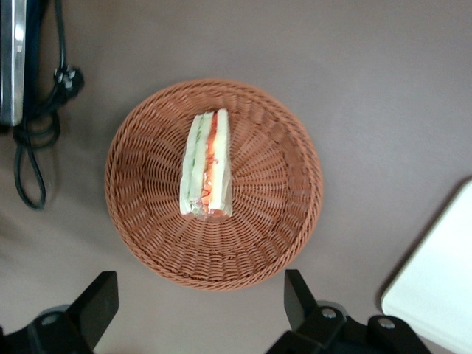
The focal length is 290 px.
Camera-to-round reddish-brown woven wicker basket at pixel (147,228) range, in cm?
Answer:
It's roughly 42.7 cm from the lens.
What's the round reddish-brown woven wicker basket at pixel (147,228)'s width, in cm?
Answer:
Approximately 29.1 cm.
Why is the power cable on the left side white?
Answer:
The cable on the left isn't white; it is black.
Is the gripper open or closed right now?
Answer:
The gripper is open, with its two black fingers spread apart.
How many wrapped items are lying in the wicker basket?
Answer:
Just one.
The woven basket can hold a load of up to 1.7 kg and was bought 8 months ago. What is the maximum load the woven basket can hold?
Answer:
The woven basket can hold up to 1.7 kg.
